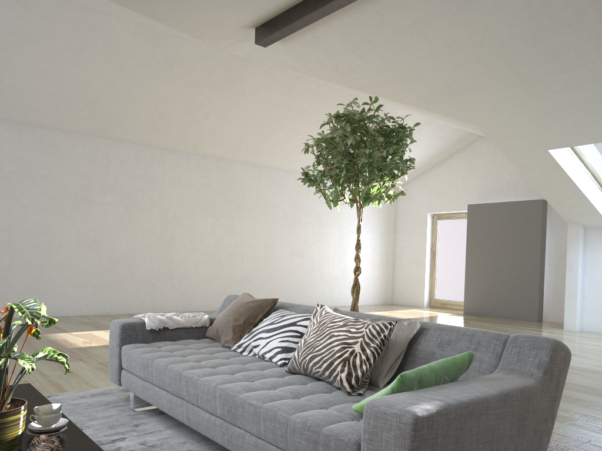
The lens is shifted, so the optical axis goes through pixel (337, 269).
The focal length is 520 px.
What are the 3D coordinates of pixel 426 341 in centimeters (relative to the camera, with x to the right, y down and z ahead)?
(41, 33, 240)

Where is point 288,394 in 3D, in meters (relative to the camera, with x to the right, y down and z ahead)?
(-0.20, 0.52, 2.16)

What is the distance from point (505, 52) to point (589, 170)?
2979mm

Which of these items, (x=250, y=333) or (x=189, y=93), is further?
(x=189, y=93)

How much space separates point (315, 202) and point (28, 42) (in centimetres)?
595

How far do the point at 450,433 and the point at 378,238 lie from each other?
10.8 m

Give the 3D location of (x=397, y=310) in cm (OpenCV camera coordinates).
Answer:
(126, 87, 1092)

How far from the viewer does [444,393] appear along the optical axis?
168 cm

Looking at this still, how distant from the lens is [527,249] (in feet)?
31.8

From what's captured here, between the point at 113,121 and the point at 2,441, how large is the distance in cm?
719

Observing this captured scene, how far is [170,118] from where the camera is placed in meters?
8.02

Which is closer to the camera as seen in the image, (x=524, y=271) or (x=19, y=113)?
(x=19, y=113)

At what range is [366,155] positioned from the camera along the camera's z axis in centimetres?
310

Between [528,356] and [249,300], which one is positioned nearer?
[528,356]

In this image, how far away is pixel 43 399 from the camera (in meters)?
2.22

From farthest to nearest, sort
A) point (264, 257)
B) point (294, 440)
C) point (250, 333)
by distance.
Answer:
point (264, 257)
point (250, 333)
point (294, 440)

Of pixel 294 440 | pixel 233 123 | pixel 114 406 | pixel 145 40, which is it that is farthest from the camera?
pixel 233 123

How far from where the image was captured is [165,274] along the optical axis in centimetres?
886

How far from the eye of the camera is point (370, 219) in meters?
12.0

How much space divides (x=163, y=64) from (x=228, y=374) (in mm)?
5688

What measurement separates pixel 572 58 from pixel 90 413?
16.9 ft

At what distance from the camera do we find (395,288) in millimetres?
12545

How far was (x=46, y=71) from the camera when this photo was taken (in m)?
6.55
